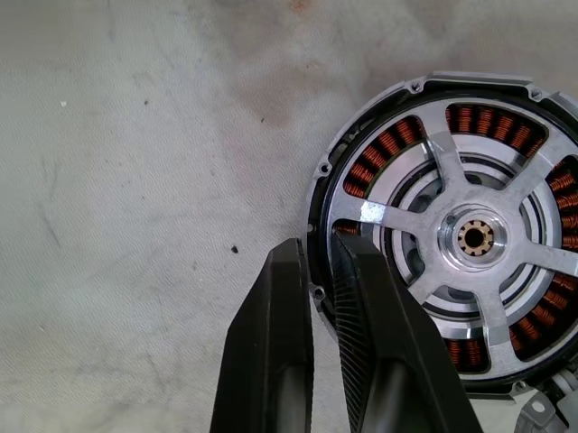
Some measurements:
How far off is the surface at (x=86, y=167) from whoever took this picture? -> 147 millimeters
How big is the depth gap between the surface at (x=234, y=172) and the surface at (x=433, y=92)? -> 35 millimeters
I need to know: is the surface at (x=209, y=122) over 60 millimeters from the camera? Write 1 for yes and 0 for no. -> 1
